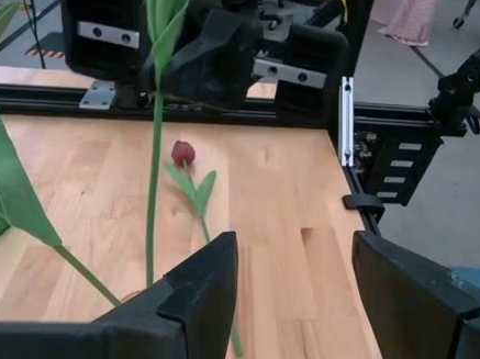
What's the distance to the green leaf seen at (24, 213) from the camera position? [meters] Format: JSON
Answer: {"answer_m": 0.191}
If the gripper were to line up with the green leaf seen at (24, 213), would it shift left or right? Format: JSON
Answer: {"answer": "left"}
